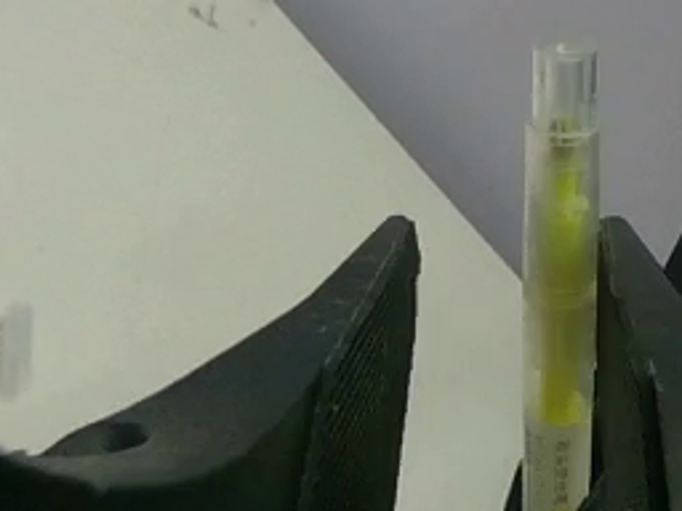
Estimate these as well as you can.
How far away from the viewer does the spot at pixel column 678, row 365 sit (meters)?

0.086 m.

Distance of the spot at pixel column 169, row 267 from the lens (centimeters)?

59.6 cm.

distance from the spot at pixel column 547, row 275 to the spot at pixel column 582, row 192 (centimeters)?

1.2 cm.

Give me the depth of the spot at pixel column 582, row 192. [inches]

5.2 in.

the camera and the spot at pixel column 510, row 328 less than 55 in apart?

Yes.

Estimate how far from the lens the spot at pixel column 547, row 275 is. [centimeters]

13.8 cm.

